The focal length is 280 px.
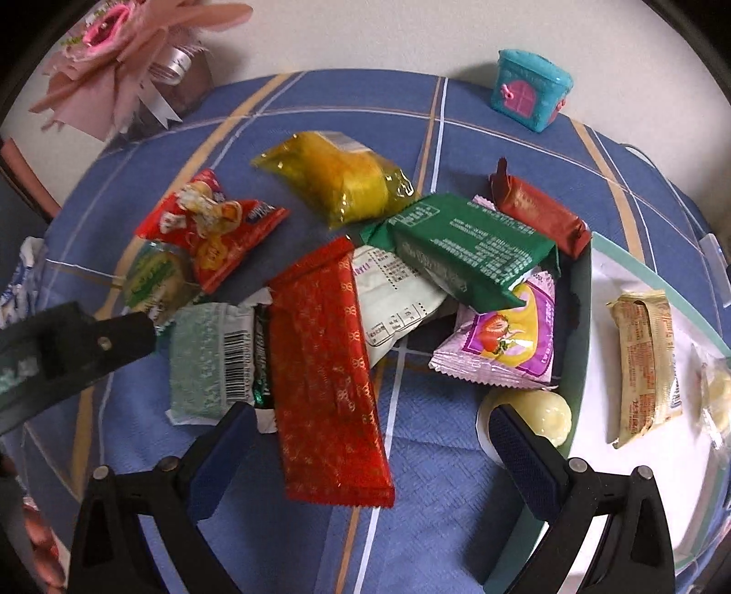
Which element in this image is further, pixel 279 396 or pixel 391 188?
pixel 391 188

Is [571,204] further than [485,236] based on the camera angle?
Yes

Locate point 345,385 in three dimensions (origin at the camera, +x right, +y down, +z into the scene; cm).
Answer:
(-1.0, 2.5, 11.0)

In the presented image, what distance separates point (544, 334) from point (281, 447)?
13.5cm

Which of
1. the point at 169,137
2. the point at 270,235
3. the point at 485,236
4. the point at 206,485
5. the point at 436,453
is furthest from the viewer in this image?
the point at 169,137

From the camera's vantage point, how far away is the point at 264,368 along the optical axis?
0.125m

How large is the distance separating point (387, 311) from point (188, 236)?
0.441 ft

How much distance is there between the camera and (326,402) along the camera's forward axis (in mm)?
112

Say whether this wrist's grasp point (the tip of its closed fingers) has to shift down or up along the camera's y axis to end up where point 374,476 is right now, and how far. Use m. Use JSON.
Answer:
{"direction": "down", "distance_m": 0.023}

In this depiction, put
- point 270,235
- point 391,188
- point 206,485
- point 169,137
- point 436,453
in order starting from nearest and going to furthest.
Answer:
point 206,485 → point 436,453 → point 391,188 → point 270,235 → point 169,137

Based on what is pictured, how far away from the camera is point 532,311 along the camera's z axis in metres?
0.112

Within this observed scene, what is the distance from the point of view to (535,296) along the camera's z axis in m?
0.114

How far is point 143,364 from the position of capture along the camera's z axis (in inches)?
5.53

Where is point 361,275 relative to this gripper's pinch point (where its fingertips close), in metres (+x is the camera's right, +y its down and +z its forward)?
(-0.006, -0.059, 0.010)

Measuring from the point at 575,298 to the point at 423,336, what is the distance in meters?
0.101

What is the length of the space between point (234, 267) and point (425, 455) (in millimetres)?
146

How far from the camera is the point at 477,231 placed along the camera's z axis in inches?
4.14

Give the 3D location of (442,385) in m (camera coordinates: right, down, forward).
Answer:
(0.037, 0.032, 0.137)

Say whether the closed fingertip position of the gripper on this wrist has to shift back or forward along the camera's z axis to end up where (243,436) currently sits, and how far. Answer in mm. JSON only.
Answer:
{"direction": "back", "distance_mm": 41}

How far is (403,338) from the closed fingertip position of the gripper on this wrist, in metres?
0.036

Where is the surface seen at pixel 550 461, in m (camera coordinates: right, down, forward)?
(0.053, 0.042, 0.063)

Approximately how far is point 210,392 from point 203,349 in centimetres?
2.1

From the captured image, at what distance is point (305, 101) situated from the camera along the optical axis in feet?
0.778

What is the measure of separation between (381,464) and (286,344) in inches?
2.73

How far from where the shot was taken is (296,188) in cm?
18.4

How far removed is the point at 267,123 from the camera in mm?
224
